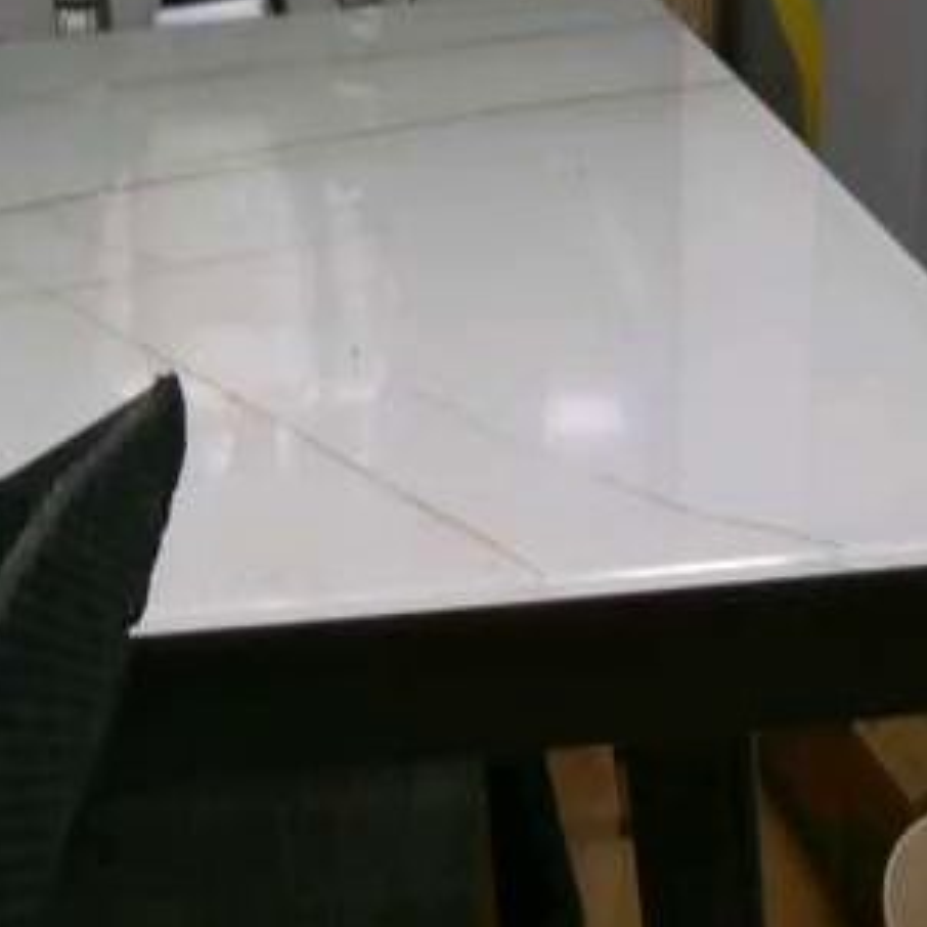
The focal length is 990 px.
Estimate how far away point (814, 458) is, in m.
0.256
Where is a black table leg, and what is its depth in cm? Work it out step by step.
Location: (695, 836)
Opposite edges: (644, 911), (763, 900)
Apparent size = √((763 - 644)² + (911 - 900)²) = 120 px
Real size ≈ 4.4 cm
Distance = focal length × real size / apparent size = 990 × 4.4 / 120 = 36.3 cm
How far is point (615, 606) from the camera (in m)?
0.232
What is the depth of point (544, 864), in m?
1.110
